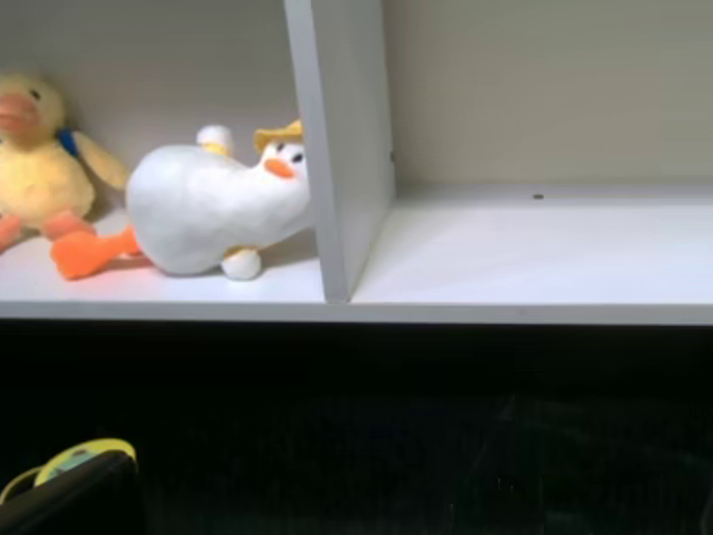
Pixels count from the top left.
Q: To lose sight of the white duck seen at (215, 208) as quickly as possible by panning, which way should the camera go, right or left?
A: right
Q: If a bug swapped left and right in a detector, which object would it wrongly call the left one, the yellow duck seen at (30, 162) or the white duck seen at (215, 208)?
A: the white duck
